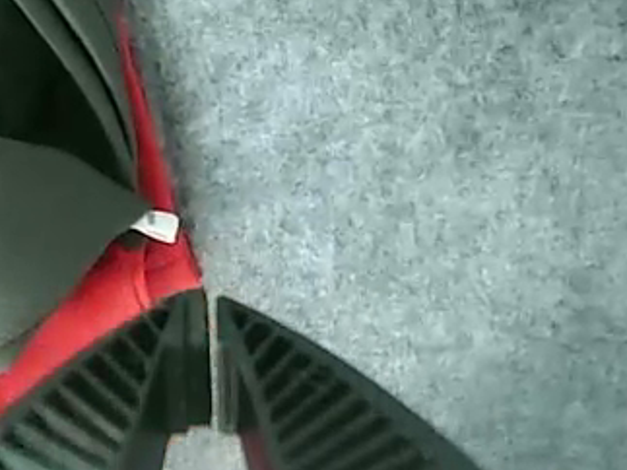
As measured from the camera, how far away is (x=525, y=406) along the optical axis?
24.4 centimetres

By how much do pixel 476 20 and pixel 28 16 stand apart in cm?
10.6

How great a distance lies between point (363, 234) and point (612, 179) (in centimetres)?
6.3

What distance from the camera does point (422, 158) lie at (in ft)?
0.733

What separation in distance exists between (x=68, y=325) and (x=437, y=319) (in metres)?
0.100

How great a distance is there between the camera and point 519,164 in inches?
8.81

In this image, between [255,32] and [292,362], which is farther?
[255,32]

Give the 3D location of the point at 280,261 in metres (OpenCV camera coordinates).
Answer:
(-0.009, 0.007, 0.231)

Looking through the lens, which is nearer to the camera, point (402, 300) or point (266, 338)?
point (266, 338)

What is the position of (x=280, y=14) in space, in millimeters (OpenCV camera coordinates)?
(-8, -54, 212)

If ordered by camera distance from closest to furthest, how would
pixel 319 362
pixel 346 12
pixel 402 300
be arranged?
pixel 319 362 → pixel 346 12 → pixel 402 300

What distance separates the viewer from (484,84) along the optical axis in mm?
218

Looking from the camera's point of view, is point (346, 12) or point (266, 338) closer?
point (266, 338)

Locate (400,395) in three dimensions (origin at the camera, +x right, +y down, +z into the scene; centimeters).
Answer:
(2.3, 4.3, 24.2)

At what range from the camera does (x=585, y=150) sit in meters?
0.223

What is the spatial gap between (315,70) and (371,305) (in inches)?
2.52

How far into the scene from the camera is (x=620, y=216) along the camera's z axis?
0.228 metres

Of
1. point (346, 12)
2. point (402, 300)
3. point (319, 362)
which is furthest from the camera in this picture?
point (402, 300)

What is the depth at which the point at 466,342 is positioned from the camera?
9.39 inches

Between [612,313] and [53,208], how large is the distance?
0.481 ft

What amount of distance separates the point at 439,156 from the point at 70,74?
0.094 metres

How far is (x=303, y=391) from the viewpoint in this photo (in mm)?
111

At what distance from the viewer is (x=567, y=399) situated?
243 mm
